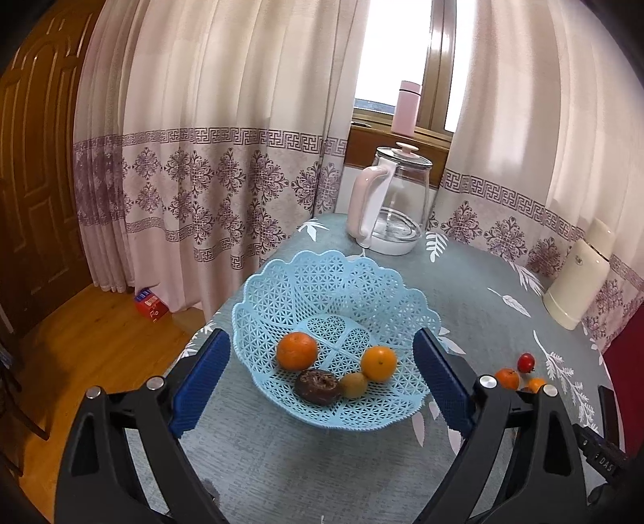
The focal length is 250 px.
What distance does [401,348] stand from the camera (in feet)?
0.856

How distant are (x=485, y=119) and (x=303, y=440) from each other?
27.64 inches

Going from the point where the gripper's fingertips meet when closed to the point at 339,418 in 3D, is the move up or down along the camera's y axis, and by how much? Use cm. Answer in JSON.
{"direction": "down", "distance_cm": 9.2}

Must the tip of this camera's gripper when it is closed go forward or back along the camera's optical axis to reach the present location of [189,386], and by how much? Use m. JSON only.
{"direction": "back", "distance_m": 0.062}

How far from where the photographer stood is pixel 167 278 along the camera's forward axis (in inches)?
40.15

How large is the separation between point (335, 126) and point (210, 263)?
0.606 meters

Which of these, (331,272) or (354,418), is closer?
(354,418)

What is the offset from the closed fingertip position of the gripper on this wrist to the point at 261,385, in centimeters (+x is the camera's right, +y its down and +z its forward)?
(-4.4, 5.7, 3.9)

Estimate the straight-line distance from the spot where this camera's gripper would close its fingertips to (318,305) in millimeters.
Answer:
175

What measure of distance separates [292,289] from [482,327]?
0.973 feet

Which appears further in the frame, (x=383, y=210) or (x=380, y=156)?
(x=383, y=210)

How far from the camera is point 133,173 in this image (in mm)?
787

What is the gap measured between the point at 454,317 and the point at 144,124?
47.13 inches

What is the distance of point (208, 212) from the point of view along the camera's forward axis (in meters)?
0.726

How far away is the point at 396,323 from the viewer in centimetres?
28.5

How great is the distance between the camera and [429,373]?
0.089 m

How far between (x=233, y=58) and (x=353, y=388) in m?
0.814

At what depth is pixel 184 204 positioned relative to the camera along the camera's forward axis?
0.841 m

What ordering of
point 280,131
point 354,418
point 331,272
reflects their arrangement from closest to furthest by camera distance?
point 354,418 → point 331,272 → point 280,131

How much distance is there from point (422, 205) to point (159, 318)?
4.163 feet

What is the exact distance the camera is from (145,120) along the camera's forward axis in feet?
2.298

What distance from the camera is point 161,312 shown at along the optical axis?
1.089 meters

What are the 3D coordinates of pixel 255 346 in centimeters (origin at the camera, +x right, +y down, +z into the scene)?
(-6.1, 7.8, 22.1)

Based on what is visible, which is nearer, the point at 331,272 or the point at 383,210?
the point at 331,272

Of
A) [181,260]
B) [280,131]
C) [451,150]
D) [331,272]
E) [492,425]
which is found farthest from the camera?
[181,260]

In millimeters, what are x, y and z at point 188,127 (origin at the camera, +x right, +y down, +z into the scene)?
(-469, -488, 696)

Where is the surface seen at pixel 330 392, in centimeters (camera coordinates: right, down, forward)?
(0.9, 10.9, 19.2)
